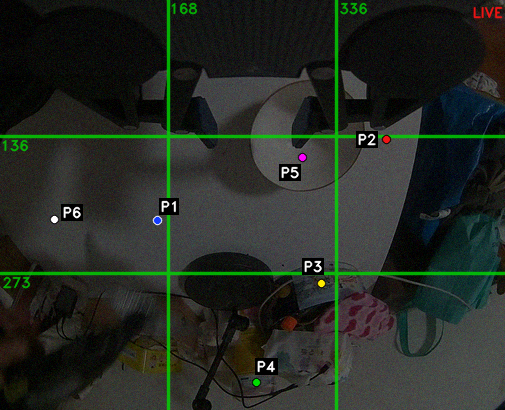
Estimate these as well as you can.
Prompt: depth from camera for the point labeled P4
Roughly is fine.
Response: The depth is 36 cm.

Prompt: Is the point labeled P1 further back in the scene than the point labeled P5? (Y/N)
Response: Y

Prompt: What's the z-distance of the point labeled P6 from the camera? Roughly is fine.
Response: It's about 32 cm away.

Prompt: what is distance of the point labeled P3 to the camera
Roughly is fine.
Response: Estimated at 39 cm.

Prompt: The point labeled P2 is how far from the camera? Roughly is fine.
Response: Somewhere near 28 cm.

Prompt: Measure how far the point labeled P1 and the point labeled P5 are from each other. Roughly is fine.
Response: Best guess: 23 cm.

